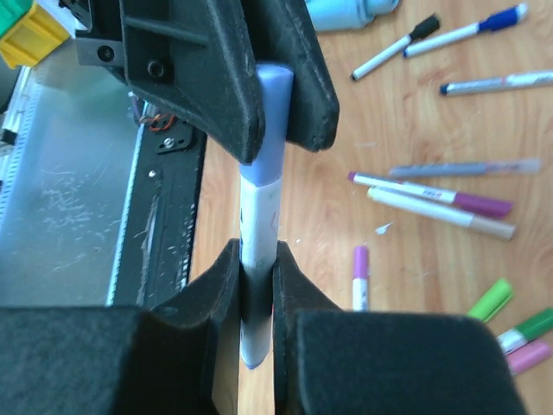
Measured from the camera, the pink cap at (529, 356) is 9.5 inches away.
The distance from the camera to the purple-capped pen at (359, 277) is 12.2 inches.
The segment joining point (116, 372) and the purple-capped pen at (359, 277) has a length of 11.6 inches.
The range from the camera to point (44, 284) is 20.6 inches.
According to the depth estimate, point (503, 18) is 12.5 inches from the camera.
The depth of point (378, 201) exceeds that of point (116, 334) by 11.7 inches.
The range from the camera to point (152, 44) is 4.6 inches.
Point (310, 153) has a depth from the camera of 15.1 inches.
